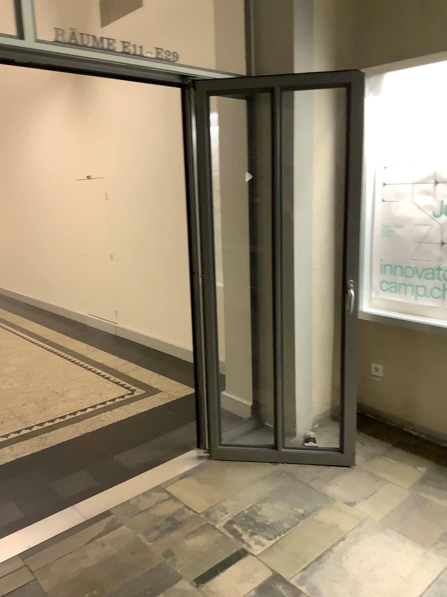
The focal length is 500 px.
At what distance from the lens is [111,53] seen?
2.33 m

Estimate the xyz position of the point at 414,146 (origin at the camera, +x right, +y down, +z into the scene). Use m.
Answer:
(1.10, -0.83, 2.84)

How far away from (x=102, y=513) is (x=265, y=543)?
2.69ft

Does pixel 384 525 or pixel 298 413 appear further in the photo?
pixel 298 413

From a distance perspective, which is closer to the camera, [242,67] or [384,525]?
[384,525]

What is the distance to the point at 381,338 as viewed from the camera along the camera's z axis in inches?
128

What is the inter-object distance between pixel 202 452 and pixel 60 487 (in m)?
0.83

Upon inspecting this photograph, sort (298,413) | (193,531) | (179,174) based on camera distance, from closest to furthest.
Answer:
(193,531)
(298,413)
(179,174)

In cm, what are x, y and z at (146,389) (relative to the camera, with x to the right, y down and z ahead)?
(-62, 80, 406)

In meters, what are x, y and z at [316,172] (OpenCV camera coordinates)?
(0.53, -0.67, 2.80)

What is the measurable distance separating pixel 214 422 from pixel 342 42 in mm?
2425

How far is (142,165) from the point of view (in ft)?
15.6

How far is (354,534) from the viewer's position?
7.47 ft

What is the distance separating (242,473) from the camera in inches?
110

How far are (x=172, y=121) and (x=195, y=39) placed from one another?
709 millimetres

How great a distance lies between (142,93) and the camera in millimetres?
4598

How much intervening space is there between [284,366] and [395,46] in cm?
196

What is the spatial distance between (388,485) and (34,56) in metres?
2.69

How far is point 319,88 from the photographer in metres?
2.48

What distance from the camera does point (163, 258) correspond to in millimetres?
4832

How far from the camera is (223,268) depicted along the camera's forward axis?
334cm

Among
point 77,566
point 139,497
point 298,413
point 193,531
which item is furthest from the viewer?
point 298,413

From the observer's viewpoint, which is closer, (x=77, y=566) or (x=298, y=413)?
(x=77, y=566)
